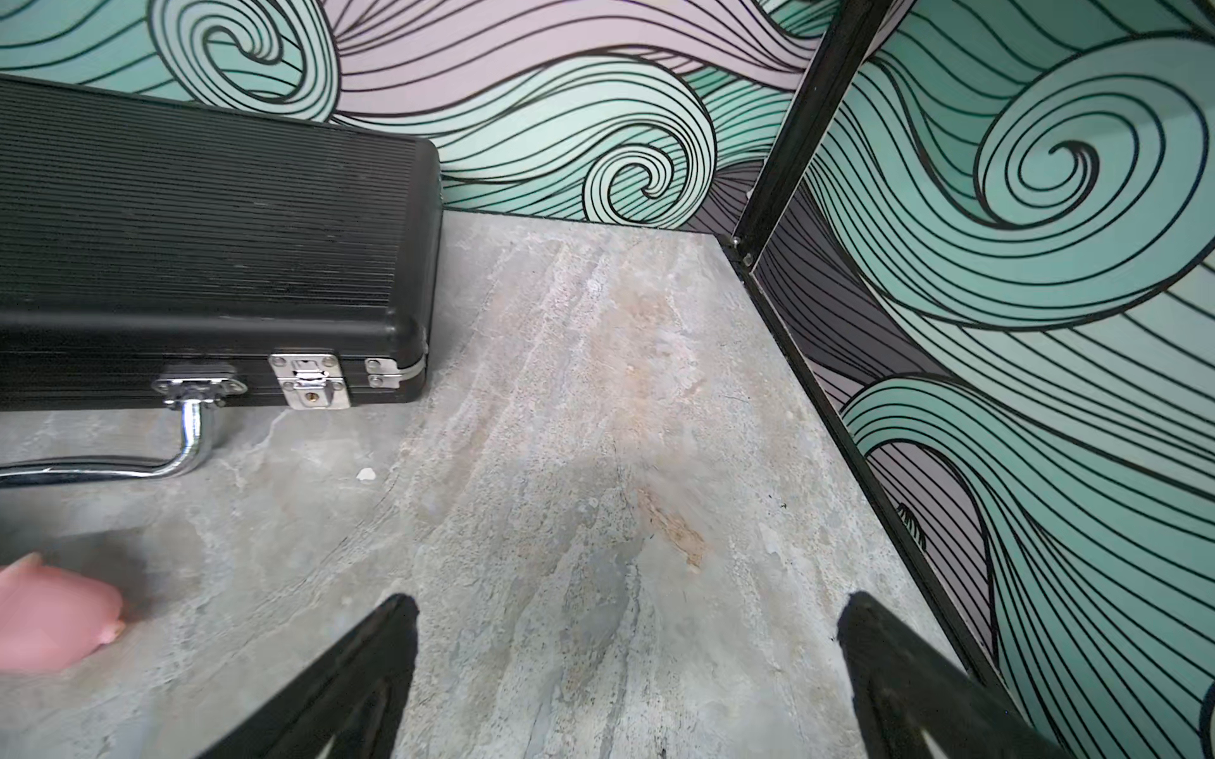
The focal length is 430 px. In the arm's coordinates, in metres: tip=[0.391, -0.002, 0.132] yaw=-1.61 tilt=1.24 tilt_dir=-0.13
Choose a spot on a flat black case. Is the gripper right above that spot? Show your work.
Flat black case: pixel (197, 229)
Going straight down, the gripper lands at: (543, 712)
Gap right in the picture ≈ -0.210 m
Gap up in the picture ≈ 0.171 m
Picture right, in the arm's axes = (cos(yaw), sin(yaw)) = (cos(-1.61), sin(-1.61)) = (-0.039, -0.999)
Picture up, in the arm's axes = (-sin(yaw), cos(yaw)) = (0.999, -0.039)
Move = gap right · picture right + gap up · picture up = -0.210 · (-0.039, -0.999) + 0.171 · (0.999, -0.039) = (0.179, 0.203) m
Target = tip + move = (0.391, -0.002) + (0.179, 0.203) = (0.570, 0.201) m
Distance to move = √(0.179² + 0.203²) = 0.271 m
Lined up (within 0.02 m)? 0.271 ≥ 0.02, so no
